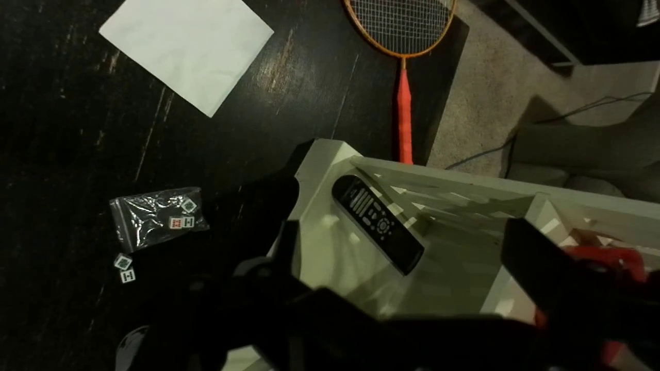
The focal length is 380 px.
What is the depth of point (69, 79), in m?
0.459
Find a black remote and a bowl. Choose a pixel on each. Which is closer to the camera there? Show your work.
Black remote: at (379, 224), depth: about 61.2 cm
Bowl: at (619, 255), depth: about 33.7 cm
Compare the depths: 33.7 < 61.2
Answer: bowl
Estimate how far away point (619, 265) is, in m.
0.334
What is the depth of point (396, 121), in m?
0.744
